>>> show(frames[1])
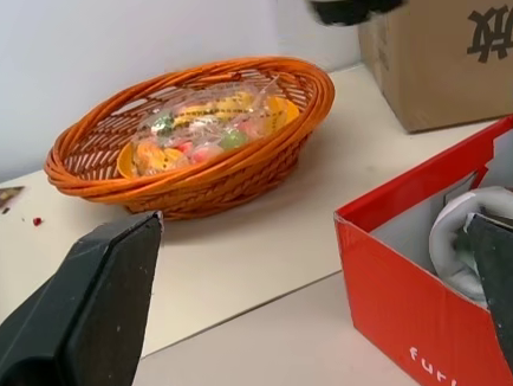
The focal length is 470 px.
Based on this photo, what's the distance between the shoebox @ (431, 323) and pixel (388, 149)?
About 266 mm.
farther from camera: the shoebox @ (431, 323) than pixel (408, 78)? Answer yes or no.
No.
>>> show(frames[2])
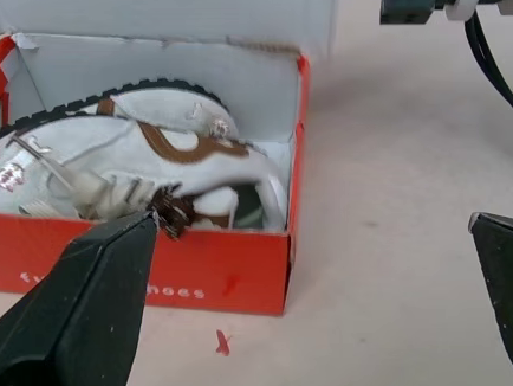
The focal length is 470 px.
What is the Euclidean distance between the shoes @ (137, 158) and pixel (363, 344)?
About 151 mm apart.
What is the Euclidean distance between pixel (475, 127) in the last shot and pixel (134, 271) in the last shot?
approx 330 mm
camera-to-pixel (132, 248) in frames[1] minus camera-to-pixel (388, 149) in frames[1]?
Around -356 mm, I think.
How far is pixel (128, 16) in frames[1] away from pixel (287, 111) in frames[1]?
Roughly 244 mm in a straight line.
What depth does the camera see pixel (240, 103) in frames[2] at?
The camera is 319 mm from pixel (240, 103) in frames[2].
